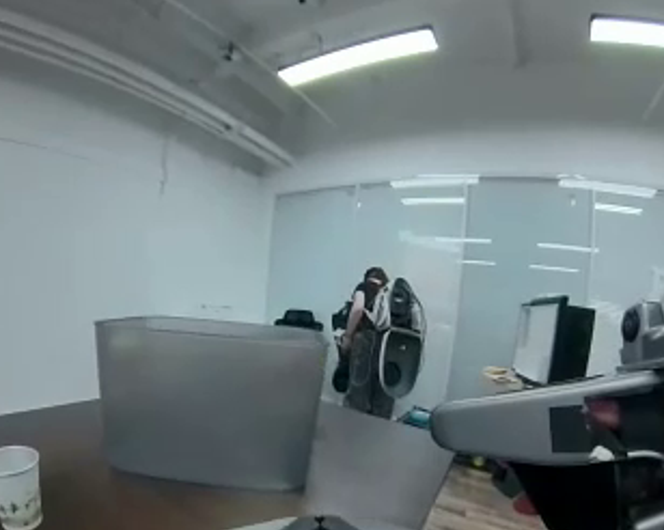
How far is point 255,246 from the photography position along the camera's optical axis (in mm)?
3918

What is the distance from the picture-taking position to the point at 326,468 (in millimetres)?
486

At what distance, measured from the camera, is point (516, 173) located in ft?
8.932

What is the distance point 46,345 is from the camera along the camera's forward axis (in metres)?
1.933

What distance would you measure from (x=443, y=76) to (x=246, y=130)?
2005 mm

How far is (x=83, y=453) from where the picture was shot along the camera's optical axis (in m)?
0.390

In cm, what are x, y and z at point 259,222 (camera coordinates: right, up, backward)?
(-86.6, 52.8, -399.1)

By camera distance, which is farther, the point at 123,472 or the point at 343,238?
the point at 343,238

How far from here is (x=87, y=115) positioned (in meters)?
2.333

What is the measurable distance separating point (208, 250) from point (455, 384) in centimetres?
277.0

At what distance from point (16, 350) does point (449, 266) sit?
356.6 centimetres

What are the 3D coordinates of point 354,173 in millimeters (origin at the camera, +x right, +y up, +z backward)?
(237, 964, -3501)

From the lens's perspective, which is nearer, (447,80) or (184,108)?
(184,108)

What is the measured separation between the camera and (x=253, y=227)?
3913mm

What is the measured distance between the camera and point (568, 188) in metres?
2.497

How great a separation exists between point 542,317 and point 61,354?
3.264m

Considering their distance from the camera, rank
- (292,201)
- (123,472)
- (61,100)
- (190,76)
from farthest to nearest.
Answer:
1. (292,201)
2. (190,76)
3. (61,100)
4. (123,472)
